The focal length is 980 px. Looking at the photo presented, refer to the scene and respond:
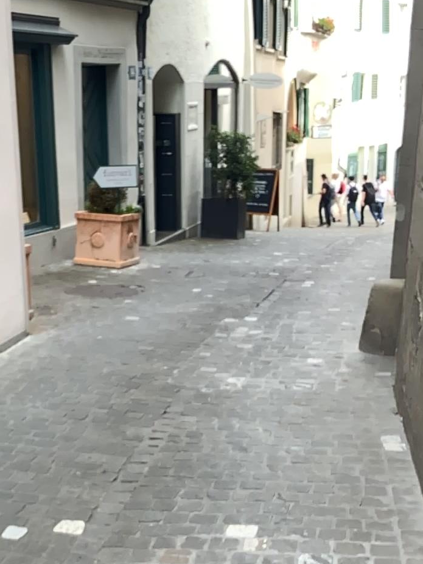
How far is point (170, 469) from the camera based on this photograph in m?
4.12

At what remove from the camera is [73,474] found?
13.3 feet

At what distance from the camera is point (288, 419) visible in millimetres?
4788

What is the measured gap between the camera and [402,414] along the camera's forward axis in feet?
15.2

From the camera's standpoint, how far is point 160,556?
327 cm
